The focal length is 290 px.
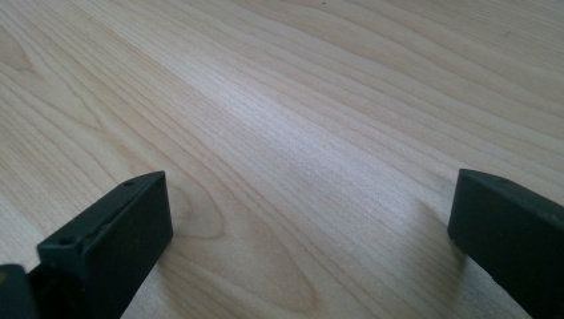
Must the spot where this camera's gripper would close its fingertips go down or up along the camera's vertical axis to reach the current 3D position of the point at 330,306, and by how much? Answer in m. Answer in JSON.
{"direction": "down", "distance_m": 0.038}

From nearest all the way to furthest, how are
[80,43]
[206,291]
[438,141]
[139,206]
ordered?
1. [139,206]
2. [206,291]
3. [438,141]
4. [80,43]

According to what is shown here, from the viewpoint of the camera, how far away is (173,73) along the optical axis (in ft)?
0.419

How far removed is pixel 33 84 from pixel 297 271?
13.7cm

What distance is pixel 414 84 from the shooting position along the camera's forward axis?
124 millimetres

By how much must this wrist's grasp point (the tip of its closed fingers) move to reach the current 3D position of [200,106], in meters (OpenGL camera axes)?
(-0.042, 0.028, -0.007)

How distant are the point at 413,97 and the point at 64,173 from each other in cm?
14.0

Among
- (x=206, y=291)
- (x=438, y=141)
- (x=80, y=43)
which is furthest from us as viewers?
(x=80, y=43)

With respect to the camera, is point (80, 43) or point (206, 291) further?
point (80, 43)

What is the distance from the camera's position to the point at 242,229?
0.097m

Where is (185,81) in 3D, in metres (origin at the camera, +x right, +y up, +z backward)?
(-0.042, 0.034, -0.126)

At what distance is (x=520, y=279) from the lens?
6.3 centimetres

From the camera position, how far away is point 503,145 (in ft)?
0.362

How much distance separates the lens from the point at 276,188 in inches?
4.06

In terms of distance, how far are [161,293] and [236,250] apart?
1.00 inches

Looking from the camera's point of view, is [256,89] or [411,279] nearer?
[411,279]

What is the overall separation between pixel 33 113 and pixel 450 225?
0.540ft

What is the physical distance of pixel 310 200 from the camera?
10.1 centimetres

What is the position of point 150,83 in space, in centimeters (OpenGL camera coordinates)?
(-5.7, 3.3, -12.5)

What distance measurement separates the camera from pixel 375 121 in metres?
0.116

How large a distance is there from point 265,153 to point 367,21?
0.088 meters

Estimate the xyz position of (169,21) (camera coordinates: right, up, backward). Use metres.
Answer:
(-0.056, 0.069, -0.143)

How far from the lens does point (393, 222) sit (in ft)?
0.320

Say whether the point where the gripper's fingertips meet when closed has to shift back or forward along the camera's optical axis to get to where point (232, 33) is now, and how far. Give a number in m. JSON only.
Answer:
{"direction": "forward", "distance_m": 0.027}

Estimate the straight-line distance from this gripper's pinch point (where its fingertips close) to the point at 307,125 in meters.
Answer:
0.020

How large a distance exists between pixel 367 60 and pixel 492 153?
6.3 centimetres

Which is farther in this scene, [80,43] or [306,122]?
[80,43]
